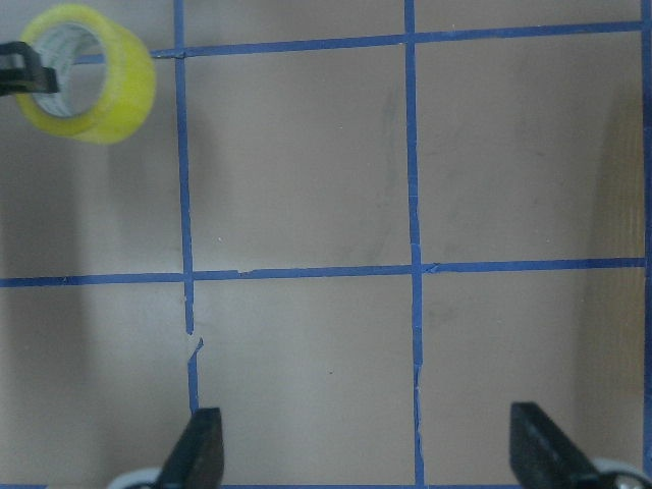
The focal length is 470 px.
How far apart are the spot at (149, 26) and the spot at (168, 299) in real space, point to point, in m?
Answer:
around 0.289 metres
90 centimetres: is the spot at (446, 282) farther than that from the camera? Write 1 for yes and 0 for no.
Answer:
0
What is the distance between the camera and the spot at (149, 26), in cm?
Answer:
around 49.8 centimetres
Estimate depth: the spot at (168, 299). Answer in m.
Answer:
around 0.512 metres
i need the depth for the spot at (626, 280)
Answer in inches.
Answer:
around 18.9 inches
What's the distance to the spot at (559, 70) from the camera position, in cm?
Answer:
around 47.4 centimetres
